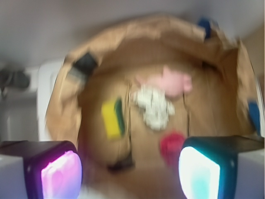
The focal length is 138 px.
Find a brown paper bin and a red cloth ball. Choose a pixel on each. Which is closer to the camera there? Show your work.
Brown paper bin: pixel (62, 112), depth: about 14.7 cm
Red cloth ball: pixel (172, 144), depth: about 20.7 cm
Compare the depths: 14.7 < 20.7
Closer: brown paper bin
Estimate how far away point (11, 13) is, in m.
0.150
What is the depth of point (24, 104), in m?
0.268
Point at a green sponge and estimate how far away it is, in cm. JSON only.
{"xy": [113, 118], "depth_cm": 20.8}
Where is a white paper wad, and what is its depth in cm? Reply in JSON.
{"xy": [153, 106], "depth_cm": 19.2}
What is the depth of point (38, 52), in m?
0.230
